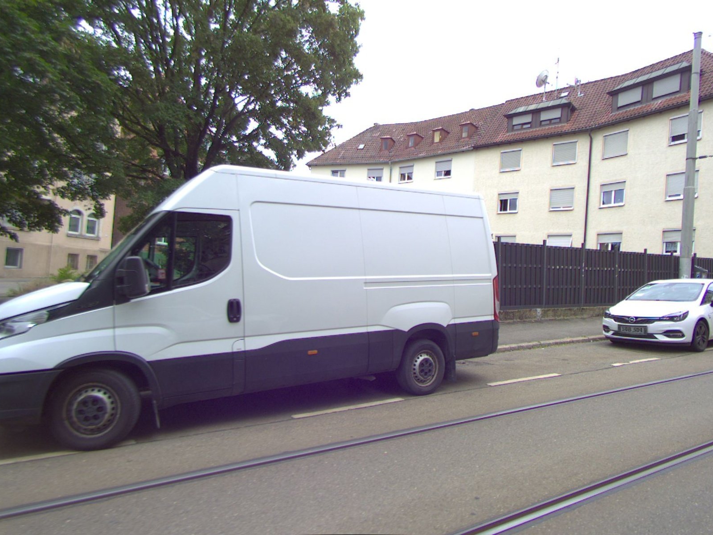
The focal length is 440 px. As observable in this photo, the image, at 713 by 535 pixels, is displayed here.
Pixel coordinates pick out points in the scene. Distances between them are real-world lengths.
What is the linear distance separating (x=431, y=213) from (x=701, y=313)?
714cm

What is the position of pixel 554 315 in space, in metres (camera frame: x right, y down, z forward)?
(6.01, 1.41, 13.36)

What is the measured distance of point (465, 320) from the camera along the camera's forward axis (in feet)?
19.3

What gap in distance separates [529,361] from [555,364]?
0.42 m

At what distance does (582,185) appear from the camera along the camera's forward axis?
26.9m

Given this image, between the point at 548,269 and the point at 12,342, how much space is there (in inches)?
514

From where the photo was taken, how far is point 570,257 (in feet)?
45.4

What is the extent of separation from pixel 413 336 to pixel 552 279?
9.21 metres

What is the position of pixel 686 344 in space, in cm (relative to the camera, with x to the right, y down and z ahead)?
(667, 150, 888)

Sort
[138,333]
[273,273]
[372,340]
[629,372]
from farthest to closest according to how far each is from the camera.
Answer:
[629,372] > [372,340] > [273,273] > [138,333]

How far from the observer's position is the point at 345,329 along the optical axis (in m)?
4.90

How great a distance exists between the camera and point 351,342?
4885 millimetres

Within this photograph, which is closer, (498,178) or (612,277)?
(612,277)

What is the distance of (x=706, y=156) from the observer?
21.5 m

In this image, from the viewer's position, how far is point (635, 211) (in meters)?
24.1

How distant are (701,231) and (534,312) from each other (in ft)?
48.0

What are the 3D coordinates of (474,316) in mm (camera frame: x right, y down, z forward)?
(1607, 645, 5976)

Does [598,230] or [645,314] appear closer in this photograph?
[645,314]

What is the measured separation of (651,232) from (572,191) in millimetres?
5264

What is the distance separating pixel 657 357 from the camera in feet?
25.8

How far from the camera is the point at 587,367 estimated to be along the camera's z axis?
706cm

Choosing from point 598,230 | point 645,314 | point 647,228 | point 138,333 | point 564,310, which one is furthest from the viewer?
point 598,230

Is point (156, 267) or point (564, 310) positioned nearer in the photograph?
point (156, 267)
